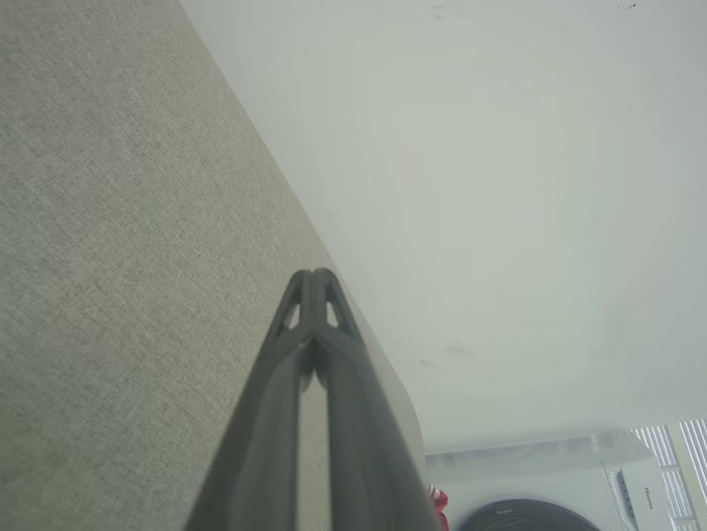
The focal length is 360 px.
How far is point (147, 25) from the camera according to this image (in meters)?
0.26

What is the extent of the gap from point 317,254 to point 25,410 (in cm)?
33.9

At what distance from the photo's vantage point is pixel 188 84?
29.3 centimetres

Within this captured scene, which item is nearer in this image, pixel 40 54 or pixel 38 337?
pixel 38 337

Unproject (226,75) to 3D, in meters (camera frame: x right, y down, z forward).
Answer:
(-0.202, -0.303, 0.551)

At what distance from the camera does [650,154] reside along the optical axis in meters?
0.63

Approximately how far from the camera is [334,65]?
0.54 meters

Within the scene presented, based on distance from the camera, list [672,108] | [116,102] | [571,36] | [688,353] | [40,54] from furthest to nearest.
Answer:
[688,353], [672,108], [571,36], [116,102], [40,54]

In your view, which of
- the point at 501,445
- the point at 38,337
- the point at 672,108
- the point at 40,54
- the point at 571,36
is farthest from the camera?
the point at 501,445

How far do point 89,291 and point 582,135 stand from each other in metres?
0.71

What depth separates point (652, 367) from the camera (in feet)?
3.14

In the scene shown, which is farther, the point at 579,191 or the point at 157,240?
the point at 579,191

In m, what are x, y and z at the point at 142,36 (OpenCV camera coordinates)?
(-0.158, -0.172, 0.251)

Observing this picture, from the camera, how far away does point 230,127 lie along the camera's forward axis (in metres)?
0.34

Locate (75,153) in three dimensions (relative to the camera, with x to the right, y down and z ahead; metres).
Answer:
(-0.143, -0.058, 0.172)

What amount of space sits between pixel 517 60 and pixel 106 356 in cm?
63.0

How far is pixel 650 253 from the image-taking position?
0.76m

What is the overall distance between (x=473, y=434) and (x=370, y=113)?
1.06 m

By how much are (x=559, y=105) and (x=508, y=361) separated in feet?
2.10

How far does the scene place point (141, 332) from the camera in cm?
18.2

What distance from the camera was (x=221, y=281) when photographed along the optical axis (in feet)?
0.83

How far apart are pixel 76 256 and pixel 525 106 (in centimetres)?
63.7

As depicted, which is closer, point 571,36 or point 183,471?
point 183,471
